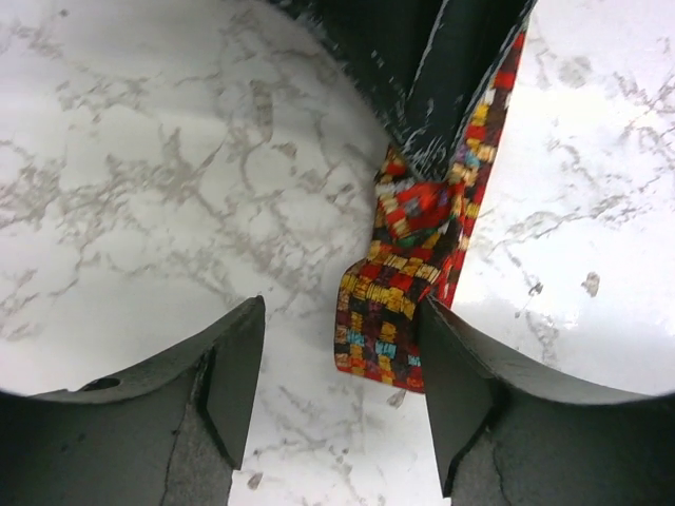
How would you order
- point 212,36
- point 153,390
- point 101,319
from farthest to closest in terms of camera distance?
point 101,319 → point 212,36 → point 153,390

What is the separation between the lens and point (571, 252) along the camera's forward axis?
0.185m

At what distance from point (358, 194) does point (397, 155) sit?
2.8 centimetres

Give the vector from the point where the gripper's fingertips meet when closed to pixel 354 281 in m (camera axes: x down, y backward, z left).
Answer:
(-0.008, -0.016, -0.006)

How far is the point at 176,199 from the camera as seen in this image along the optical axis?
19.1 cm

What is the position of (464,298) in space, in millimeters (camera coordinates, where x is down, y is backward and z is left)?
(20, -191, -56)

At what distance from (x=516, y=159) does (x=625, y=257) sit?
6.7 centimetres

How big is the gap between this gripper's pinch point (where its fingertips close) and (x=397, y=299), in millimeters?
22

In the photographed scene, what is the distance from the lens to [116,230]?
0.637ft

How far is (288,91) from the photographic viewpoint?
0.181m

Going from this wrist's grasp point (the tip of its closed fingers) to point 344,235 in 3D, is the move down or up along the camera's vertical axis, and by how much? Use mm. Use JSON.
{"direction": "up", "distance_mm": 27}

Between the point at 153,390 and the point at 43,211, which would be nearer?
the point at 153,390

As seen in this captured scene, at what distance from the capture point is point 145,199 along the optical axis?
0.628ft

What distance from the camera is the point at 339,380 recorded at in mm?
200

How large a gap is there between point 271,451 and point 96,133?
174 millimetres

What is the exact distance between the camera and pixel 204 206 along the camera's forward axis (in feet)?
0.625

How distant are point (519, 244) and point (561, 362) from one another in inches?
2.38

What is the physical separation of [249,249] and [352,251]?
0.157 ft

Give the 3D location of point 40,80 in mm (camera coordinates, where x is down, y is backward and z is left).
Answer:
(-79, -186, 137)

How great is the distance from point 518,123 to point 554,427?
0.157m

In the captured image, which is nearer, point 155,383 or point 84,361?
point 155,383

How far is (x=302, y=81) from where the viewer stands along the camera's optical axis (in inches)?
7.10

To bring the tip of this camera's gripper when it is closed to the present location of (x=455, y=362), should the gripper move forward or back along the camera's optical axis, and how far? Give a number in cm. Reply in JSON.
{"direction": "back", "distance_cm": 5.4}

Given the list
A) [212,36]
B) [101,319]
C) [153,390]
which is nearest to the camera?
[153,390]

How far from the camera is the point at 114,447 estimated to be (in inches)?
2.13

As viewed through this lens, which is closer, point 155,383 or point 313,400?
point 155,383

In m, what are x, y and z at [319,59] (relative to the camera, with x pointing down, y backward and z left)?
(-0.085, -0.179, 0.011)
